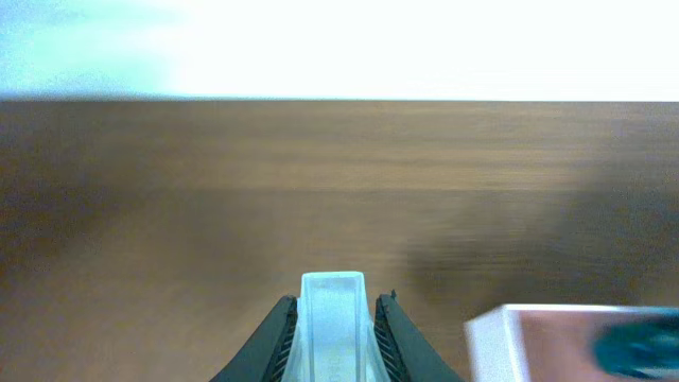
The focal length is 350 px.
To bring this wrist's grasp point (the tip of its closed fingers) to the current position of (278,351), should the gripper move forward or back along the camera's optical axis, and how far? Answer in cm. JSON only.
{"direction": "back", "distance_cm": 2.7}

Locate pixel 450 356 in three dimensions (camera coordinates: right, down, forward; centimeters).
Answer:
(10.5, 15.7, 32.7)

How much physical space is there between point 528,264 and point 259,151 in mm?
346

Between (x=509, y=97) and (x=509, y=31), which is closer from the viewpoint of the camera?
(x=509, y=31)

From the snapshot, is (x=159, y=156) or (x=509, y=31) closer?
(x=509, y=31)

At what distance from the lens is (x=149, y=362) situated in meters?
0.329

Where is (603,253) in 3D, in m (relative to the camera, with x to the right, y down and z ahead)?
(0.288, 0.067, 0.374)

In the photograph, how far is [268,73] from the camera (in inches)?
18.01

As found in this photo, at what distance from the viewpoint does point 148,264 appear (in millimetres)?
377

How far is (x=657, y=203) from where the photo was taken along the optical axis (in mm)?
404

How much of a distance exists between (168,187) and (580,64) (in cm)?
54.4

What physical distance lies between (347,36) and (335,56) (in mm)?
32

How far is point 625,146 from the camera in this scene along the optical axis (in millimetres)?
446

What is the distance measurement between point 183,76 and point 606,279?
56.3 centimetres

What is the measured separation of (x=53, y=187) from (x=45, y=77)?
16.3 centimetres

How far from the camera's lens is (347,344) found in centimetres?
8.7

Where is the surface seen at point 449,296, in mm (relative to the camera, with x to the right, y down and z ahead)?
(112, 108, 355)

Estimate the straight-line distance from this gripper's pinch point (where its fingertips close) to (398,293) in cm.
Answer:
27.9

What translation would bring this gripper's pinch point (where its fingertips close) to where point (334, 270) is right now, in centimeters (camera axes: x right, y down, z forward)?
(-0.6, 5.0, 27.6)

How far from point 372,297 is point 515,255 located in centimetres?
16.4

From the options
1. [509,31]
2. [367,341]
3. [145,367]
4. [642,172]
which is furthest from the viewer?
[642,172]

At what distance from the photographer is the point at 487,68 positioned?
443 millimetres

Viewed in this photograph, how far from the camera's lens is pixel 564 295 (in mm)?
353

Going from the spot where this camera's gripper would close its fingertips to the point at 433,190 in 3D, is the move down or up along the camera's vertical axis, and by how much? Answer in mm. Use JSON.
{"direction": "up", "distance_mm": 36}

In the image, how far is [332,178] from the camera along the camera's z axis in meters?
0.428

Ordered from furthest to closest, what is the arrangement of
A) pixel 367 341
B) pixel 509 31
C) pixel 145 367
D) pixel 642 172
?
1. pixel 642 172
2. pixel 509 31
3. pixel 145 367
4. pixel 367 341

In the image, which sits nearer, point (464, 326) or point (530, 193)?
point (464, 326)
